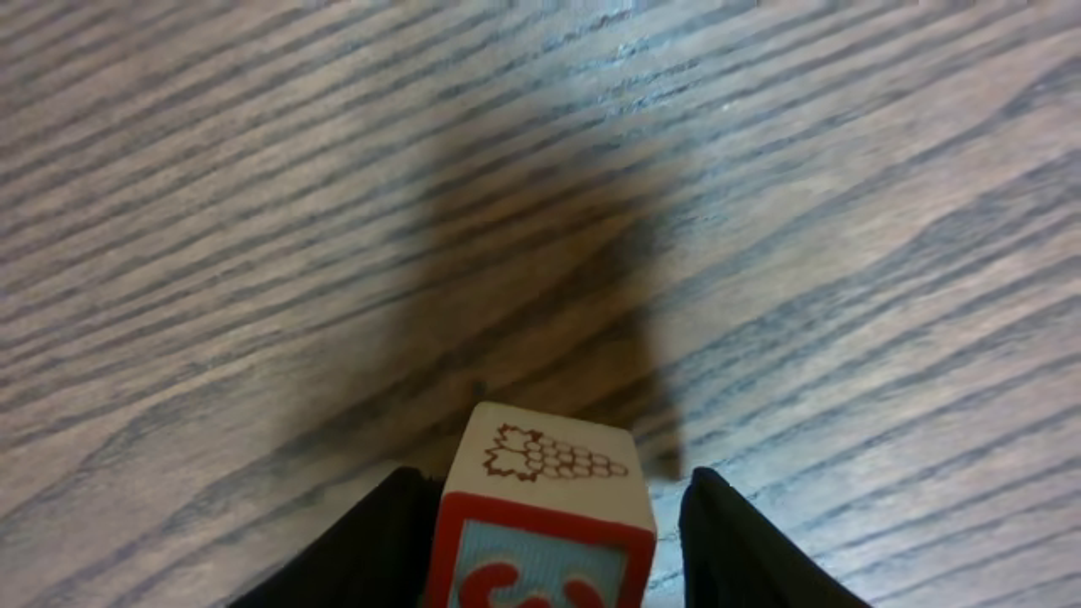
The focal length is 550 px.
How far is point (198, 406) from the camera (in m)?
0.105
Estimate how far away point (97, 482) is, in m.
0.110
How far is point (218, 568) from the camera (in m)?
0.113
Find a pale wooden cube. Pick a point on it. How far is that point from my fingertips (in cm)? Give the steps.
Where the fingertips would meet: at (536, 499), depth ≈ 9.5 cm
Pale wooden cube: at (546, 529), depth ≈ 7.3 cm
Ahead = object depth − fingertip depth = 7.3 − 9.5 = -2.2 cm
Right of the fingertips ≈ 0.2 cm
Down from the fingertips ≈ -0.4 cm
Distance = √(ahead² + right² + down²) = √((-2.2)² + 0.2² + (-0.4)²) = 2.2 cm
